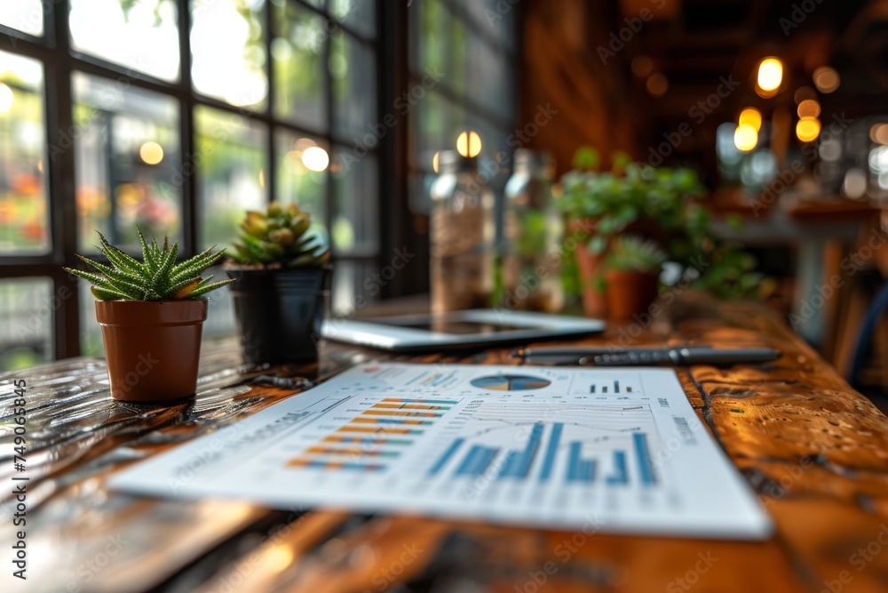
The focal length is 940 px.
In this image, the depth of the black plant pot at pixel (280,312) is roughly 57 cm.
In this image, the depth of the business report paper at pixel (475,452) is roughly 38 cm.
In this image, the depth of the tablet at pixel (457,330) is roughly 68 cm.
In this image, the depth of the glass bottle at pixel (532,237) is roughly 92 cm.
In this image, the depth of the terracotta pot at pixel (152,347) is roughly 46 cm.
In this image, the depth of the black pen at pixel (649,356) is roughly 57 cm.
